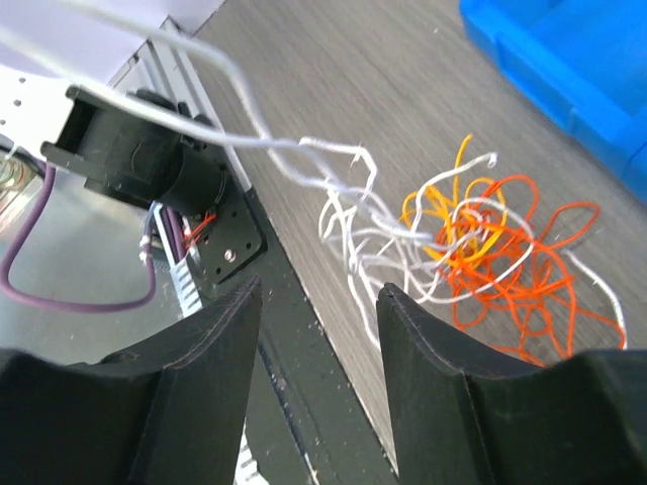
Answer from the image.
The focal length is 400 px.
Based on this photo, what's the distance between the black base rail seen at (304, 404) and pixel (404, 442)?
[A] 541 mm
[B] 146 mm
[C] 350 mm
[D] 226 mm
D
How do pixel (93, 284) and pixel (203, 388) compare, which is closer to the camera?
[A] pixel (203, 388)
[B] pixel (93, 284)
A
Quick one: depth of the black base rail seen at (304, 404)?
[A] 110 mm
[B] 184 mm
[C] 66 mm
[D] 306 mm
D
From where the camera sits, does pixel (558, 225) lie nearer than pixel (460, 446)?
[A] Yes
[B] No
B
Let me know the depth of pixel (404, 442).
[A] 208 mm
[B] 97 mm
B
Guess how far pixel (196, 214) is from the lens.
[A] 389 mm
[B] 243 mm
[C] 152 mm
A
